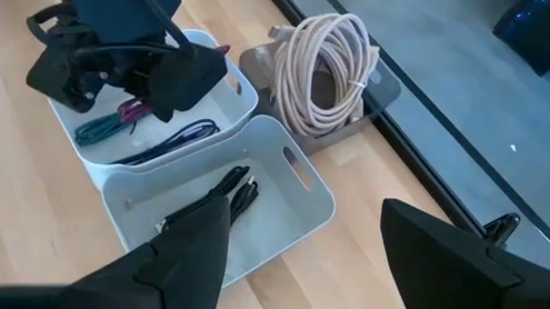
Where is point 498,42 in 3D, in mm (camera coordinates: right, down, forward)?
(1555, -777, 2485)

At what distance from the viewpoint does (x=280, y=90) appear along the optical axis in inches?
17.00

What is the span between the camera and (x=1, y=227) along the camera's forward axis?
0.352 metres

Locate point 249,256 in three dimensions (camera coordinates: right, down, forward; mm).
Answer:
(-28, 112, 398)

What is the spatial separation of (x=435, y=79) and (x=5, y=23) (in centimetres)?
208.7

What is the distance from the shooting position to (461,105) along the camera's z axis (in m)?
2.035

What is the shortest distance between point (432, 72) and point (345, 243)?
1971mm

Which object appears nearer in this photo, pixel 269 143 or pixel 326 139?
pixel 269 143

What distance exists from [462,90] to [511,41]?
0.748 meters

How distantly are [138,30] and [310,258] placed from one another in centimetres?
29.9

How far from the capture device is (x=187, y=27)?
560 mm

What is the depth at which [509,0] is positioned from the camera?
2.792m

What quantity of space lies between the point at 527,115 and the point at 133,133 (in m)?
2.406

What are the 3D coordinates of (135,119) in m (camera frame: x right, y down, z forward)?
(-0.168, -0.042, 0.432)

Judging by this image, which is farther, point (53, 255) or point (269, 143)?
point (269, 143)

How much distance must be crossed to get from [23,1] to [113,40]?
1.255 feet

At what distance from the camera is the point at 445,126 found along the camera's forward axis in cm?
190.7

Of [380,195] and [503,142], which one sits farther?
[503,142]

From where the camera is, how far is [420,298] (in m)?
0.084

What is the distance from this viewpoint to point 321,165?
49.1cm

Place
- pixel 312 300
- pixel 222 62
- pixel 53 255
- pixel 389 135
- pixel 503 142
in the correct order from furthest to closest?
pixel 503 142 > pixel 389 135 > pixel 312 300 > pixel 53 255 > pixel 222 62

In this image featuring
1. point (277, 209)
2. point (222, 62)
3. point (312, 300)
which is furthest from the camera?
point (277, 209)

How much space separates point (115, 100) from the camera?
0.454 m
